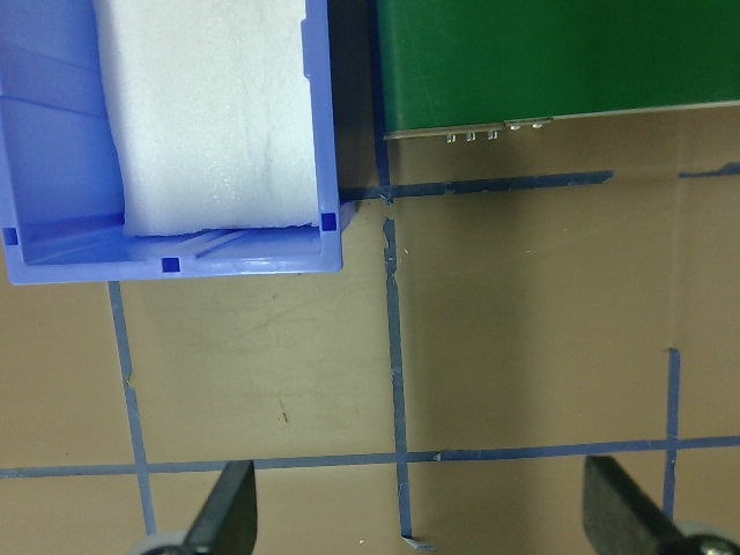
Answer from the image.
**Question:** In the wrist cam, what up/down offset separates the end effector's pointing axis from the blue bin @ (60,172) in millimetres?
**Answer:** 105 mm up.

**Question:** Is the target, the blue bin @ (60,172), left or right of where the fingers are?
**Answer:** Left.

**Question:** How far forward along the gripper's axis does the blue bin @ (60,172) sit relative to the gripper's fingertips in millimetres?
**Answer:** Approx. 205 mm.

